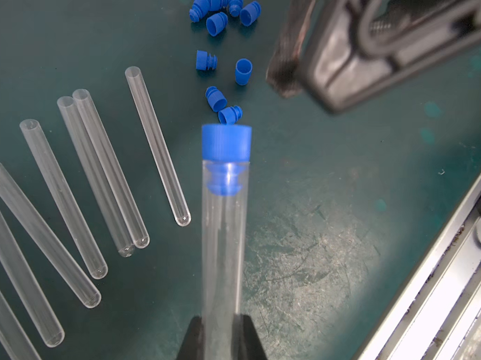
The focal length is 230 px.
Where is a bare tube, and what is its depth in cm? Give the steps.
Position in the image: (62, 198)
Edges: (26, 119), (102, 278)
Size in pixels = sqrt((102 - 26)^2 + (278 - 119)^2) = 176 px
Real size: about 15.8 cm
Distance from the camera = focal length * real size / size in pixels = 230 * 15.8 / 176 = 20.6 cm
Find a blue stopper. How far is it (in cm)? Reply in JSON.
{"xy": [227, 142], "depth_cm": 7.3}
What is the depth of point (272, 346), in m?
0.194
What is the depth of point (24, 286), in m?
0.194
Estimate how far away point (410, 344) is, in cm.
19.8
